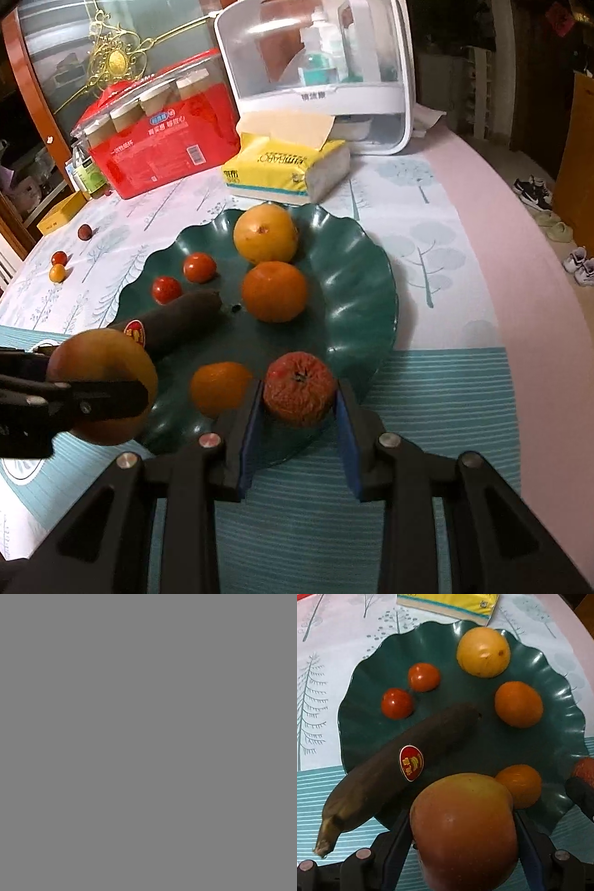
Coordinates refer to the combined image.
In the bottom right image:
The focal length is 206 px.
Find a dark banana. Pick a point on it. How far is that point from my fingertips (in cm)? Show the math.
Where the fingertips would meet: pixel (459, 816), depth ~ 13.1 cm
Dark banana: pixel (394, 770), depth ~ 13.1 cm
Forward = object depth - fingertip depth = 13.1 - 13.1 = 0.0 cm
Right of the fingertips ~ -4.3 cm
Down from the fingertips ~ -3.0 cm
Straight-line distance = sqrt(forward**2 + right**2 + down**2) = sqrt(0.0**2 + (-4.3)**2 + (-3.0)**2) = 5.2 cm
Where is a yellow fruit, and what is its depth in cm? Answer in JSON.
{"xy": [483, 652], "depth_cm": 16.9}
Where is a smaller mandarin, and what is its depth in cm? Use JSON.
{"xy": [520, 785], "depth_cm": 15.0}
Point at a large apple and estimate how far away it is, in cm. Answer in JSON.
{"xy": [464, 834], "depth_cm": 7.9}
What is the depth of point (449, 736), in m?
0.155
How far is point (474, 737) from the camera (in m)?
0.186
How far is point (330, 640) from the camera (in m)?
0.188
